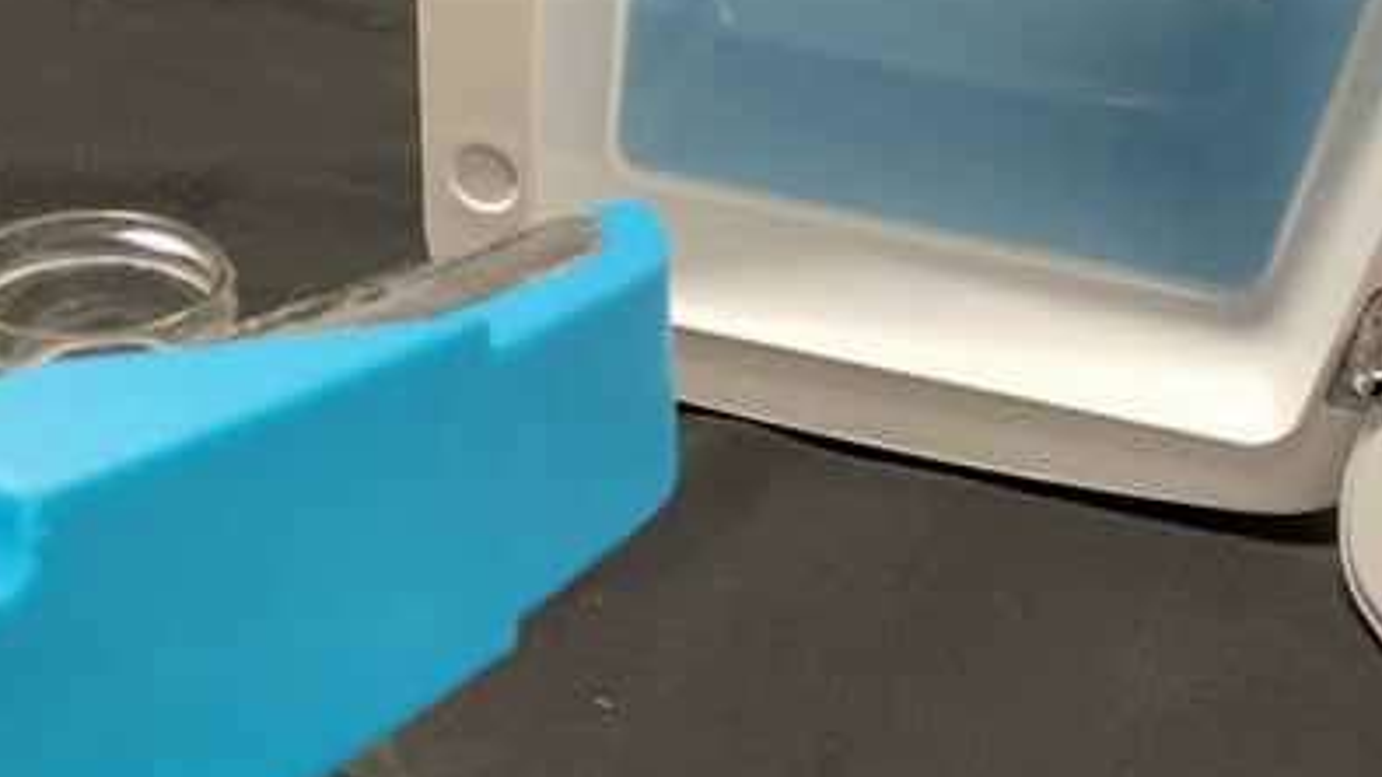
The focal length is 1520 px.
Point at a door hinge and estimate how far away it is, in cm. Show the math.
Location: (1373, 386)
Opposite edges: (1369, 409), (1373, 293)
Span in pixels = √((1373 − 1369)² + (409 − 293)²) = 116 px
Real span ≈ 2.8 cm
Distance from the camera = focal length × real span / span in pixels = 1520 × 2.8 / 116 = 36.7 cm
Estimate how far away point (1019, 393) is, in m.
0.410
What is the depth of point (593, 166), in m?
0.449
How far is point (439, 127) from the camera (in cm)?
39.2
